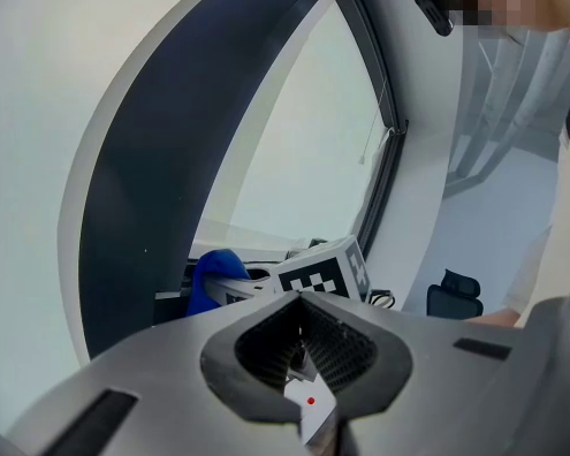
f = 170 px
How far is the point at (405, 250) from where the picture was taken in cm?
~72.2 cm.
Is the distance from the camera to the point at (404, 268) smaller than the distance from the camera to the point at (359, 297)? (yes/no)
No.
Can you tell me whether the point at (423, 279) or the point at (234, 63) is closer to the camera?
The point at (234, 63).
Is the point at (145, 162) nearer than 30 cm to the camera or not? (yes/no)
Yes.
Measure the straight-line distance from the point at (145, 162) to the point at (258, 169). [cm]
~23.0 cm.
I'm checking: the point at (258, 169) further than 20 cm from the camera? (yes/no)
Yes.
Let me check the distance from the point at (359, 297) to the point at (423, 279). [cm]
~185.7 cm.
